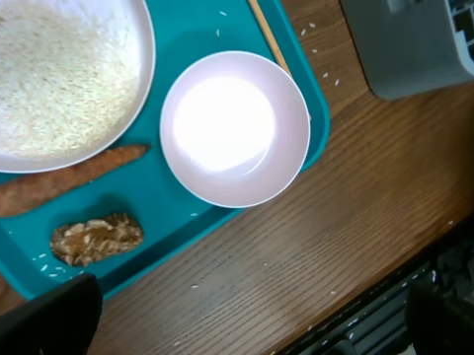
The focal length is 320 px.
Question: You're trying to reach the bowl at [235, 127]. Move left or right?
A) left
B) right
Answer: A

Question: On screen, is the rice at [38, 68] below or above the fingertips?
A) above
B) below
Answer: A

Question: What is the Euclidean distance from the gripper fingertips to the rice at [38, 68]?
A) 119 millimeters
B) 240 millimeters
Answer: B

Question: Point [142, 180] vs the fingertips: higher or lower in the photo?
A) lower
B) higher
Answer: B

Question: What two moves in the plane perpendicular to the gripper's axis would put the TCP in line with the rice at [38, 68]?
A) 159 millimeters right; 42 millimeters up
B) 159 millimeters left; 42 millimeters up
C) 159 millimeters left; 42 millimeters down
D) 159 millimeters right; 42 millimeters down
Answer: B

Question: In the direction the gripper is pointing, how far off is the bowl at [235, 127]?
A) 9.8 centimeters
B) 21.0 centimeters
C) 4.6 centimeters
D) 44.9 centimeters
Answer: B

